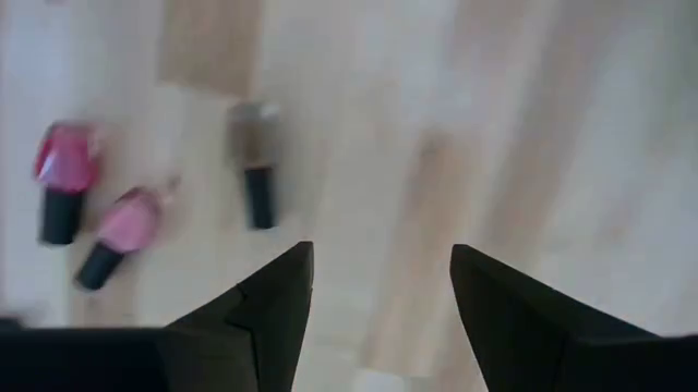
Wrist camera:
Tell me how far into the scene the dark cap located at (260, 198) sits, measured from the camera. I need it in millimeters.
183 millimeters
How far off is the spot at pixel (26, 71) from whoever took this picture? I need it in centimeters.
17.8 centimeters
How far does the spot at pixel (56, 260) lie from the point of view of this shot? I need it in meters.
0.209 meters
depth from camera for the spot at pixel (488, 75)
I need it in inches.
7.0 inches
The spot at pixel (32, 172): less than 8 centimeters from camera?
no
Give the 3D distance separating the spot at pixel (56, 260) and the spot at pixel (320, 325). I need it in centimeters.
16.3 centimeters
